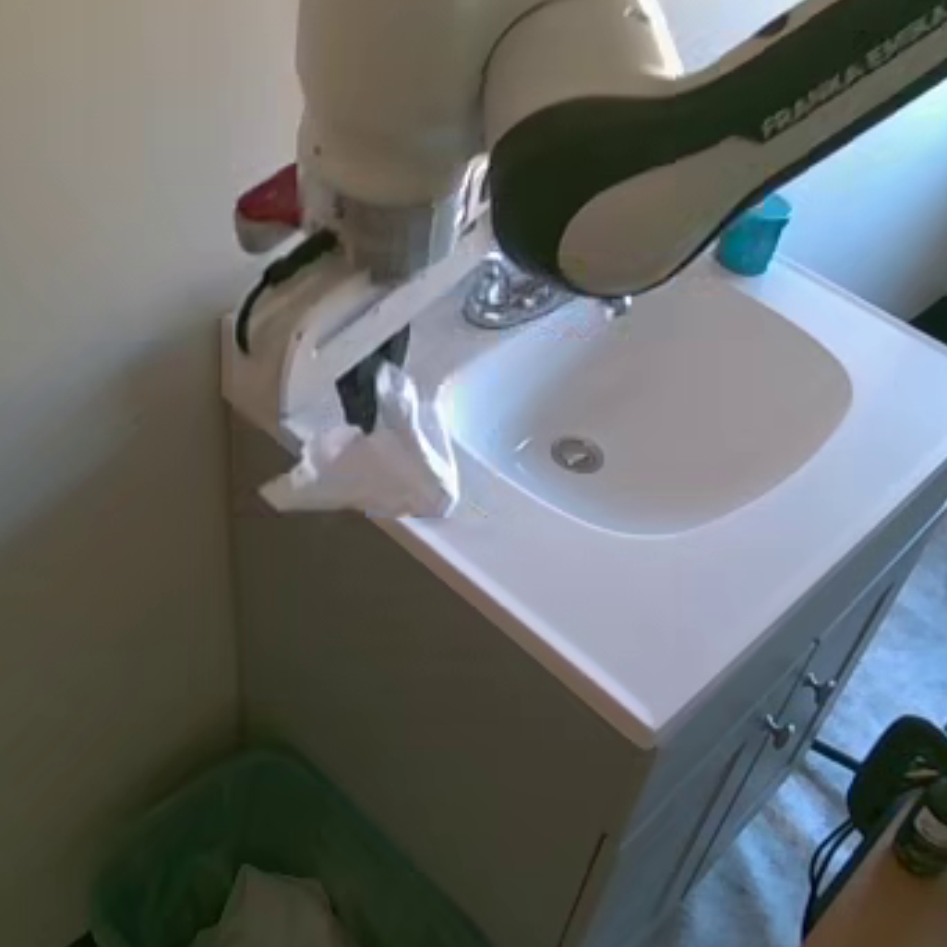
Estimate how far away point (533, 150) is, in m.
0.440
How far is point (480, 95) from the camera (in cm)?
51.4
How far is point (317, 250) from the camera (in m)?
0.549
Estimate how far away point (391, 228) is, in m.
0.541
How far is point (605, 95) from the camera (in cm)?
44.2
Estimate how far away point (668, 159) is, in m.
0.432
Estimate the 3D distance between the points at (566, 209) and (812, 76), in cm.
10.7
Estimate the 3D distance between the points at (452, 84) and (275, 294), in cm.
13.7
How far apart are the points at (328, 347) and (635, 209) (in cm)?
21.4
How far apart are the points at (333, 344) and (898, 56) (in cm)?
31.3
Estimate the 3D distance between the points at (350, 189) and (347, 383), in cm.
18.3
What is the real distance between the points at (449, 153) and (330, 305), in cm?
10.1
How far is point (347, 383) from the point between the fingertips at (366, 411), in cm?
4.2
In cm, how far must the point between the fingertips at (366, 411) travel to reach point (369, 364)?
7.1
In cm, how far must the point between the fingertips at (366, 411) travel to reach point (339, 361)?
11.9
